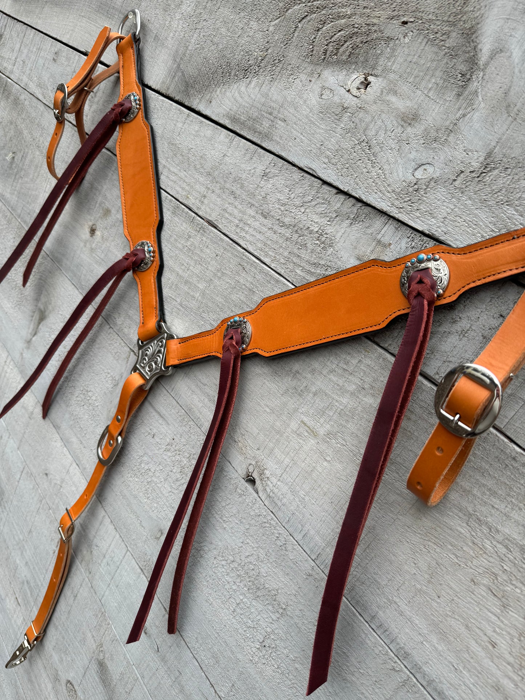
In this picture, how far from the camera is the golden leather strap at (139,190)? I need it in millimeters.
710 mm
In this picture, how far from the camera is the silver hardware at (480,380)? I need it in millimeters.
444 mm
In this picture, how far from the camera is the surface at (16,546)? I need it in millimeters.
831 mm
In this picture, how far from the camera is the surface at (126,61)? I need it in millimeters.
718 mm
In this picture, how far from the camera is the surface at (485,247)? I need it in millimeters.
474 mm
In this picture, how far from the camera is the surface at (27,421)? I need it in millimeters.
849 mm
